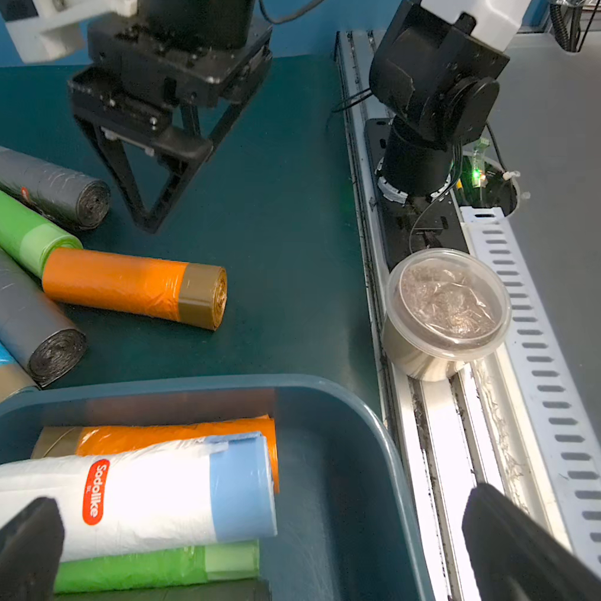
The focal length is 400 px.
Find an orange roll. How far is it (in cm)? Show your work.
Position in the image: (174, 291)
Opposite edges: (45, 266), (225, 300)
Size in pixels = √((225 - 45)² + (300 - 266)²) = 183 px
True size ≈ 14.9 cm
Depth = focal length × true size / size in pixels = 400 × 14.9 / 183 = 32.6 cm
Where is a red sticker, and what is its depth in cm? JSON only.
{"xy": [95, 478], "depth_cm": 18.5}
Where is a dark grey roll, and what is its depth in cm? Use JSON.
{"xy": [24, 318], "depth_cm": 29.0}
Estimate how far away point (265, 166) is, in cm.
42.6
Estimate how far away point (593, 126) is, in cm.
45.4
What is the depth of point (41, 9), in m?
0.202
